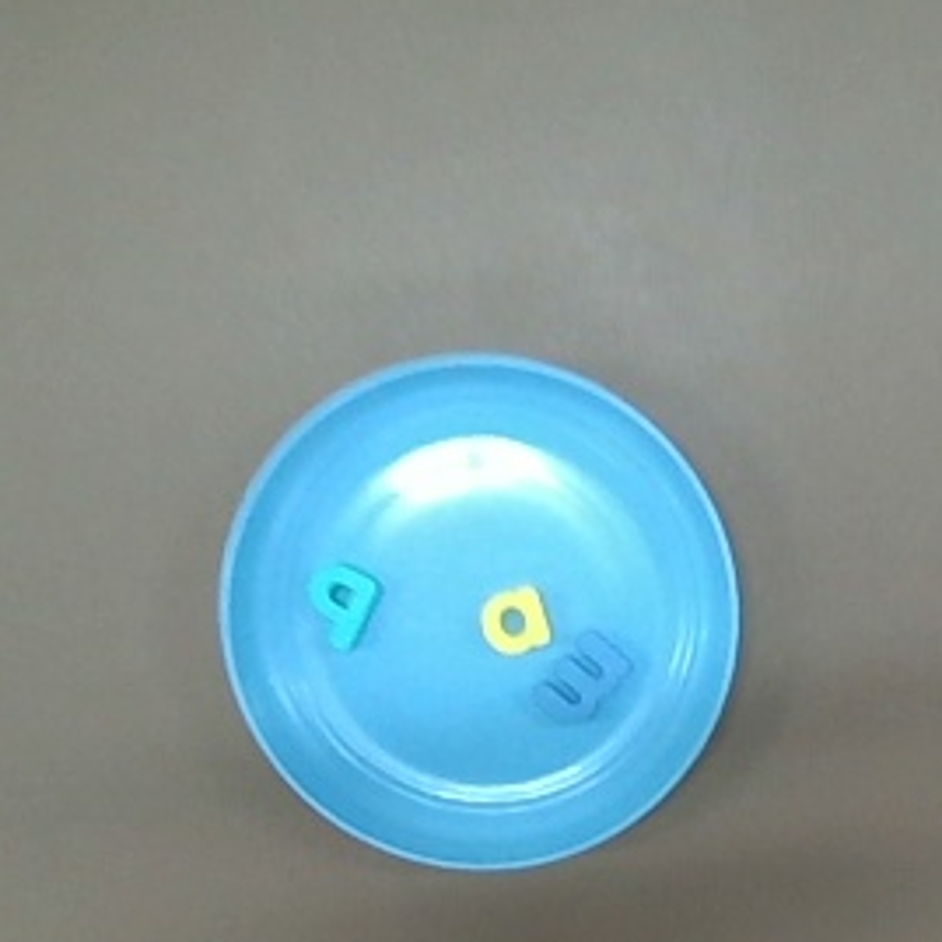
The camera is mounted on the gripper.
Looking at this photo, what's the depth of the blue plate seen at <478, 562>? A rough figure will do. 21 in.
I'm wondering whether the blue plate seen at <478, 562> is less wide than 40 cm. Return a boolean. True
